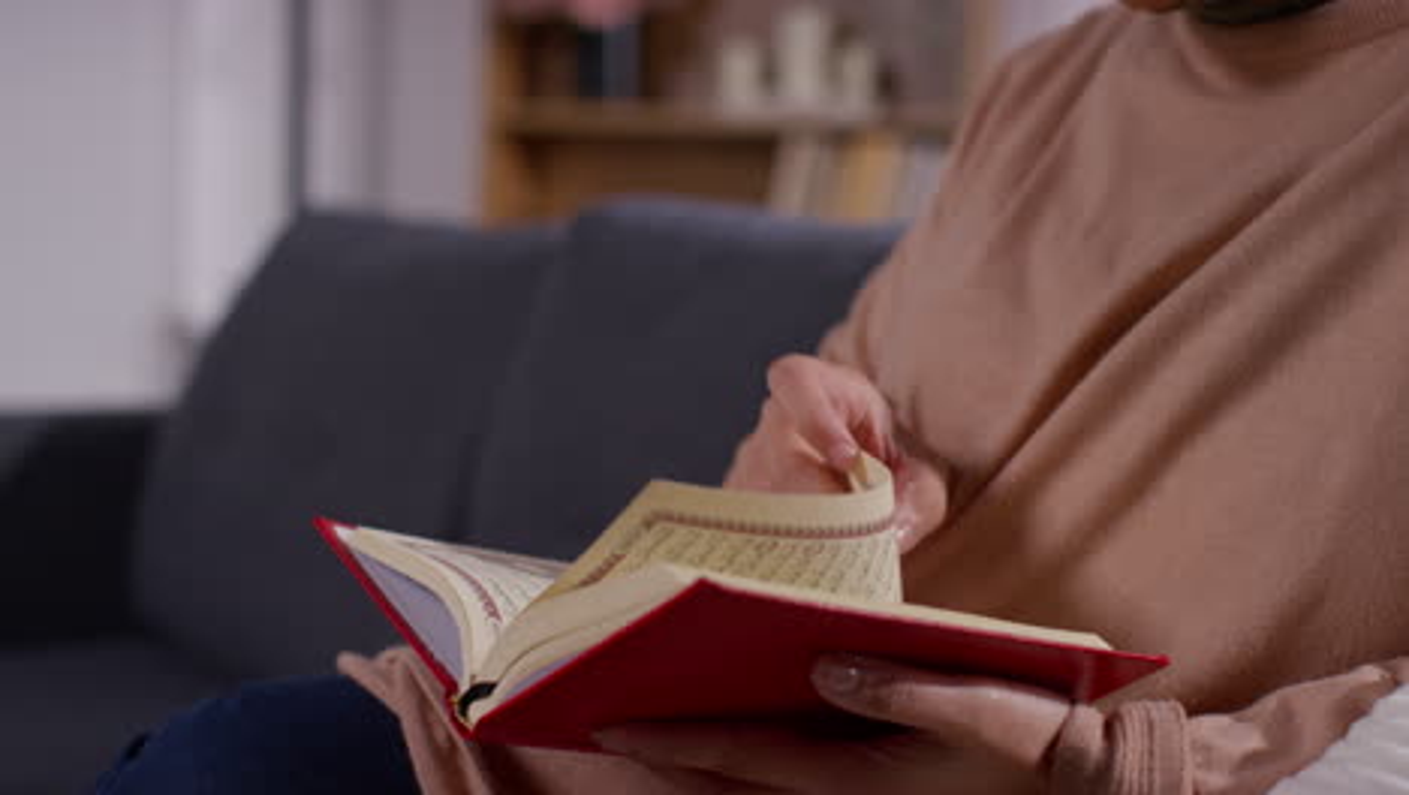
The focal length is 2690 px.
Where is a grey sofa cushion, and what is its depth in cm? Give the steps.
Pixel: (329, 429)
Opposite edges: (185, 639), (462, 230)
Apparent size = √((462 − 185)² + (639 − 230)²) = 494 px
Real size ≈ 36.2 cm
Depth = focal length × real size / apparent size = 2690 × 36.2 / 494 = 197.1 cm
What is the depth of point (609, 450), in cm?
169.7
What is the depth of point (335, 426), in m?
1.951
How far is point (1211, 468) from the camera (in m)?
1.136
